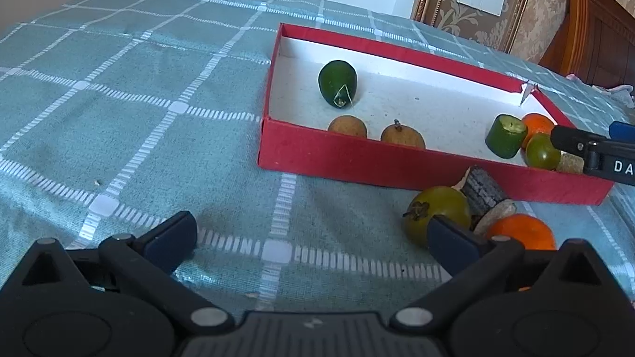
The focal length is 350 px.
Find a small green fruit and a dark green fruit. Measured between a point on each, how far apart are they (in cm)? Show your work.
Small green fruit: at (543, 150), depth ≈ 25.0 cm
Dark green fruit: at (338, 80), depth ≈ 26.2 cm
Offset across the image ≈ 18.5 cm
Depth offset = 26.2 - 25.0 = 1.2 cm
Total distance = √(offset across the image² + depth offset²) = √(18.5² + 1.2²) = 18.5 cm
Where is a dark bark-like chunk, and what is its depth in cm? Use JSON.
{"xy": [485, 186], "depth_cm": 17.6}
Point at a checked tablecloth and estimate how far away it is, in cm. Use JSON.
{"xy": [133, 116], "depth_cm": 21.4}
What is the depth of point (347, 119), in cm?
21.7
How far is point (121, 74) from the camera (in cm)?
25.6
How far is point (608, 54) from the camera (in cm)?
102.3
